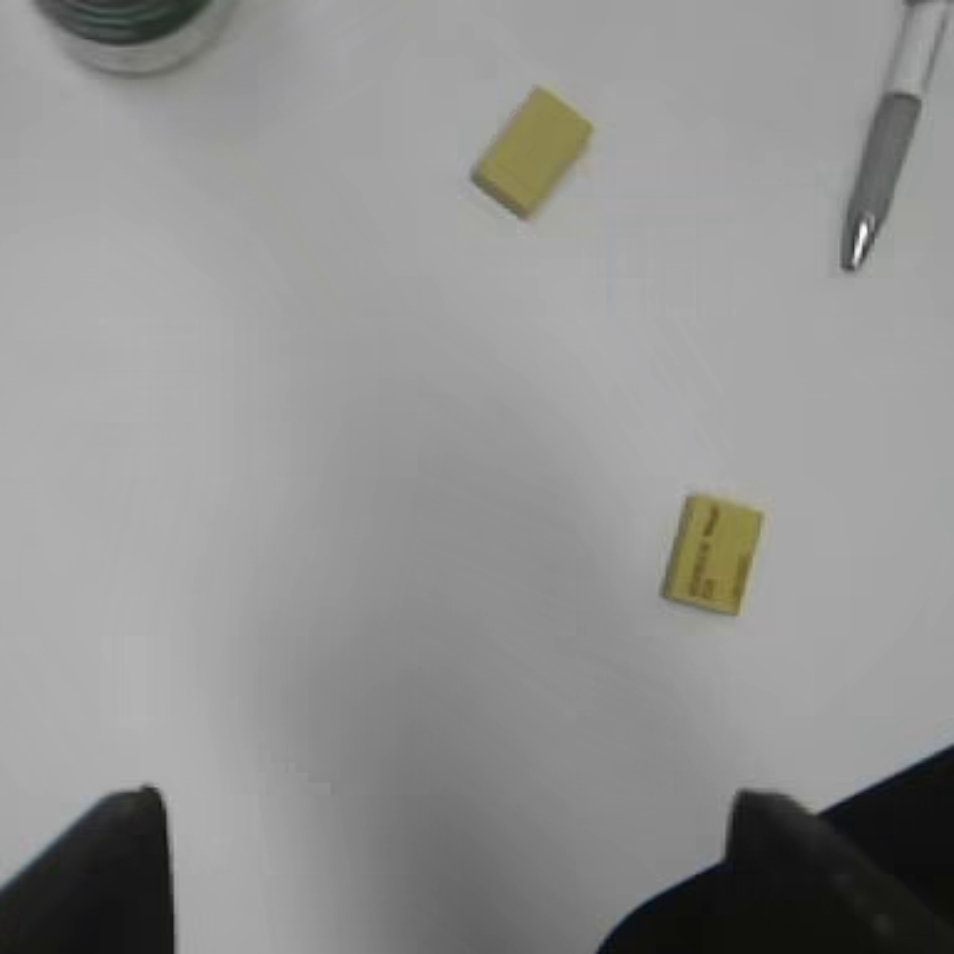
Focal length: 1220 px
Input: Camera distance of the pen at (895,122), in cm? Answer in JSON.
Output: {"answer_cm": 35.5}
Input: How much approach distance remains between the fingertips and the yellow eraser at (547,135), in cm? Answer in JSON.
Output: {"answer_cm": 26.5}
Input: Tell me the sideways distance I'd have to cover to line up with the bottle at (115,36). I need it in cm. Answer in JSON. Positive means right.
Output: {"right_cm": -8.4}
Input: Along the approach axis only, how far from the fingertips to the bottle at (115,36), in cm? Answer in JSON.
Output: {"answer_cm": 25.4}
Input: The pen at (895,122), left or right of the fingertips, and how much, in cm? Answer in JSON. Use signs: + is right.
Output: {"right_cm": 13.4}
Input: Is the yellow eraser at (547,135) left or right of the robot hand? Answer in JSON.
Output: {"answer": "right"}
